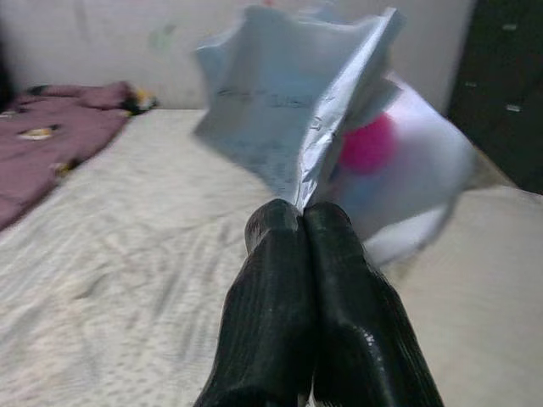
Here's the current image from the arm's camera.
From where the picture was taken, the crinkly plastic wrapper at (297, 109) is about 5 inches away.
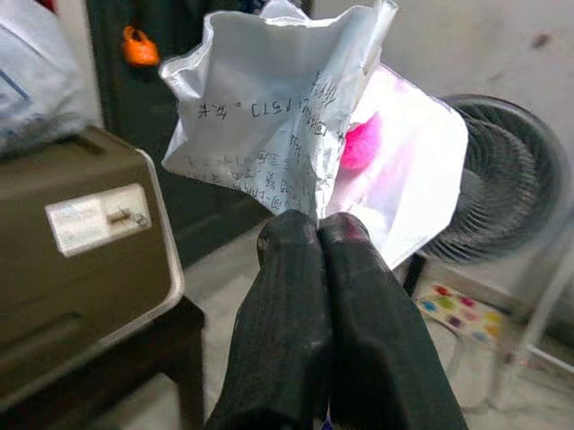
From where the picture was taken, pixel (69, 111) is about 18 inches away.
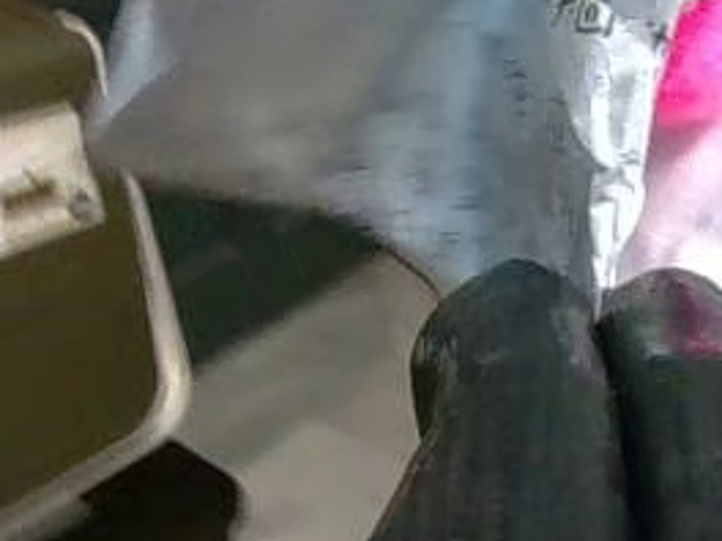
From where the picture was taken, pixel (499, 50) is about 5 inches away.
